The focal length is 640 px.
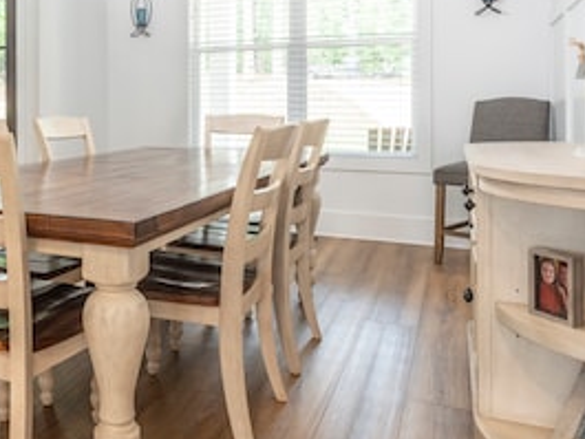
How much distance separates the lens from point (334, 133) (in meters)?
4.82

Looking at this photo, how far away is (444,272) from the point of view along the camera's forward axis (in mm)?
4001

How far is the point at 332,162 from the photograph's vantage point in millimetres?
4760

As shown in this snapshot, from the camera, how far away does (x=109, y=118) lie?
5089 mm

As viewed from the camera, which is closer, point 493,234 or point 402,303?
point 493,234

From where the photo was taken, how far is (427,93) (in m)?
4.54

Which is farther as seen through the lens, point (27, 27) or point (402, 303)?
point (27, 27)

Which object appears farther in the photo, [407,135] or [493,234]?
[407,135]

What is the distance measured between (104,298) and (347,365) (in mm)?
1378

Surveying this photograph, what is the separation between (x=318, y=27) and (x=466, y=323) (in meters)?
2.44

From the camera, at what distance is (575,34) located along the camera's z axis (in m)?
3.42

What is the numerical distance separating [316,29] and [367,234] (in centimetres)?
149

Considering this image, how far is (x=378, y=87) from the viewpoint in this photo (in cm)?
467

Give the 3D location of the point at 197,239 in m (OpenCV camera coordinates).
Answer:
(-0.36, 0.07, 2.41)

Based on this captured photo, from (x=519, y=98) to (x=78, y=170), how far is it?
297cm

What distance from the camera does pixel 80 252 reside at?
1359mm

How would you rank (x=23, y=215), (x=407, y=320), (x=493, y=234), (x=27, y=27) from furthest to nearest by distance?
(x=27, y=27), (x=407, y=320), (x=493, y=234), (x=23, y=215)

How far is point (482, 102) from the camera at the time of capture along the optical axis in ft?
14.0

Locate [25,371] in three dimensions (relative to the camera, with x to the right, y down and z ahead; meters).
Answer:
(-0.57, 0.33, 1.36)

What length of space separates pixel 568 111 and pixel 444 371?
69.1 inches

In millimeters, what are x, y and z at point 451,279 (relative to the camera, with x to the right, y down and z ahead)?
(791, 277, 3860)

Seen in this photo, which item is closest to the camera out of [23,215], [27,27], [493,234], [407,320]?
[23,215]

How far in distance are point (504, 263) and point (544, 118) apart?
250 centimetres
